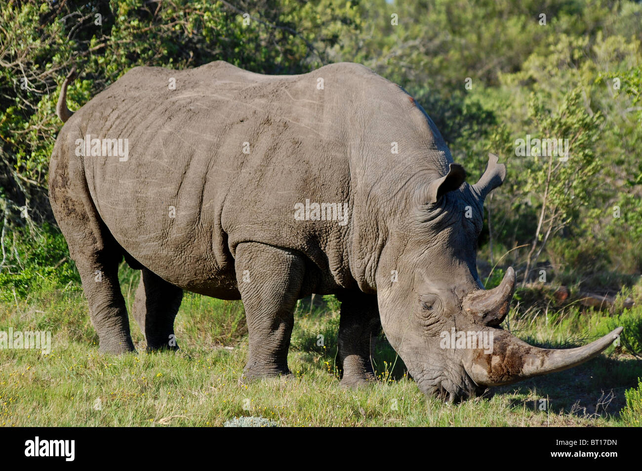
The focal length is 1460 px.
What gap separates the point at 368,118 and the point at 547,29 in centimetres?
3564

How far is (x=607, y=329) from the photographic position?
49.8 feet

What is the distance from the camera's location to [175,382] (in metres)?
11.5

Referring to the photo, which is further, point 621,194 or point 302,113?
point 621,194

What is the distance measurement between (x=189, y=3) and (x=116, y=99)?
539 cm

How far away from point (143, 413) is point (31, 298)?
213 inches

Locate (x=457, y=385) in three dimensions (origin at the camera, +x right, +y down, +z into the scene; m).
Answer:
(0.88, 0.97, 9.48)

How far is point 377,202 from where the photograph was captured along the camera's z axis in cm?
1006

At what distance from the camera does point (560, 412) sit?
1094 cm

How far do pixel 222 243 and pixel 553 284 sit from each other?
7754mm

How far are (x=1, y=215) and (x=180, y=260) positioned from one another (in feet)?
20.1

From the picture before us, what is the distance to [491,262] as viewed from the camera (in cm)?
1850

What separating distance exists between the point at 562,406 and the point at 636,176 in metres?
5.67

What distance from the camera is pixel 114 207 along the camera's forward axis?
1222 cm

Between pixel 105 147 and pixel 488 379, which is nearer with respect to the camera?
pixel 488 379

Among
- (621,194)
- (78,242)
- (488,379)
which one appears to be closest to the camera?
(488,379)

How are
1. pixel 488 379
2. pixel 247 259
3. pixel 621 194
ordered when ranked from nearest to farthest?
pixel 488 379 < pixel 247 259 < pixel 621 194

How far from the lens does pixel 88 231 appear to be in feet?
43.5

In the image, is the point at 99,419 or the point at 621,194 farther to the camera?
the point at 621,194

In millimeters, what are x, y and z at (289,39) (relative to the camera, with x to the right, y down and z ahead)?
(-470, -2896, 21594)

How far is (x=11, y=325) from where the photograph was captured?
1405 cm

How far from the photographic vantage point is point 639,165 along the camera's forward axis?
64.8ft

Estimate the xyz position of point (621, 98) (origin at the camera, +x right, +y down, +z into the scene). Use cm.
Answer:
(547, -248, 2662)
